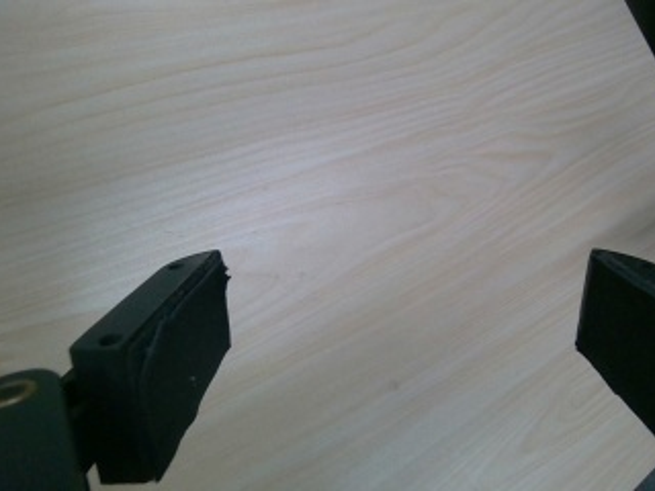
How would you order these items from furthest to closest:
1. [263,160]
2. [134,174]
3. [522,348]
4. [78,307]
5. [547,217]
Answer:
[547,217]
[522,348]
[263,160]
[134,174]
[78,307]

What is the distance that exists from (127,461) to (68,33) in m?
0.26

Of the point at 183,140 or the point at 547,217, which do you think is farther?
the point at 547,217

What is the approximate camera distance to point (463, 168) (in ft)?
1.01

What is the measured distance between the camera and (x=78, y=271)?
227mm

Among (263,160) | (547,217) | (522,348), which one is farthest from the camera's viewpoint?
(547,217)

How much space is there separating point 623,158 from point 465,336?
0.723 ft

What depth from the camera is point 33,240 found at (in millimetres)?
224

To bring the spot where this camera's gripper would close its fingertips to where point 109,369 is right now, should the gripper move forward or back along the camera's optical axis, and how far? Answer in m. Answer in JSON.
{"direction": "back", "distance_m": 0.048}

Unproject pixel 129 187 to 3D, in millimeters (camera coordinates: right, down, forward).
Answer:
(-104, -31, 242)

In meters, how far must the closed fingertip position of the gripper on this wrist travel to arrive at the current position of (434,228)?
0.19

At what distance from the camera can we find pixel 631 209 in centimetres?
34.4

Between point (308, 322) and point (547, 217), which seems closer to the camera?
point (308, 322)

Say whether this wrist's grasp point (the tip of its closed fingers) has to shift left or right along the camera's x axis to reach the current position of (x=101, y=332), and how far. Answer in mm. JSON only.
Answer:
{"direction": "left", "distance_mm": 52}

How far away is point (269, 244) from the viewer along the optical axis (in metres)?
0.26

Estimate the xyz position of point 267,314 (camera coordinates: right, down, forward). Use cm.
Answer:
(-3.3, 3.8, 25.0)

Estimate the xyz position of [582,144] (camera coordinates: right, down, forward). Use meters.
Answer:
(0.207, -0.082, 0.345)

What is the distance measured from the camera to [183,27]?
0.887ft

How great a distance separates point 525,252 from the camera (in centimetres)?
30.7

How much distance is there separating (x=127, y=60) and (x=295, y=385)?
0.669ft

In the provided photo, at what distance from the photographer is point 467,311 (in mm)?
284

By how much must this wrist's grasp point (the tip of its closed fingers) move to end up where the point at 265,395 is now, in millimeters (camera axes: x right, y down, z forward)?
(-51, 73, 128)

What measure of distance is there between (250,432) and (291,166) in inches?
5.96

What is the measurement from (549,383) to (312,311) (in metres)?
0.17

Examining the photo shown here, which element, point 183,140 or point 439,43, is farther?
point 439,43

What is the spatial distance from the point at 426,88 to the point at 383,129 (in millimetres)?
51

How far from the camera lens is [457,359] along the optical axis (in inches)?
10.84
